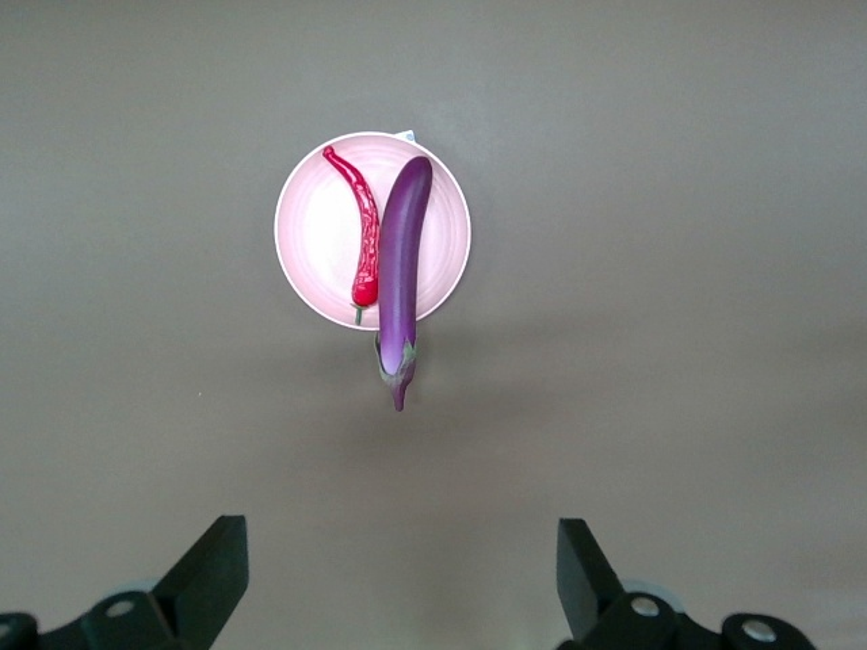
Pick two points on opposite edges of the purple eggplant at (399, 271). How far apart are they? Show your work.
True span ~ 22.3 cm
Edge pixels: (389, 388), (410, 160)
Span in the image = sqrt((410 - 389)**2 + (388 - 160)**2) = 229 px
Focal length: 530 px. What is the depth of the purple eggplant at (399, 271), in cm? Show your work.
Distance = focal length * true span / span in the image = 530 * 22.3 / 229 = 51.6 cm
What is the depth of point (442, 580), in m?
0.633
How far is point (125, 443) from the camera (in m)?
0.590
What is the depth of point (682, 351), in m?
0.585
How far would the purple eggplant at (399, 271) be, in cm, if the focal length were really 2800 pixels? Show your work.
Distance = focal length * true span / span in the image = 2800 * 22.3 / 229 = 272.7 cm
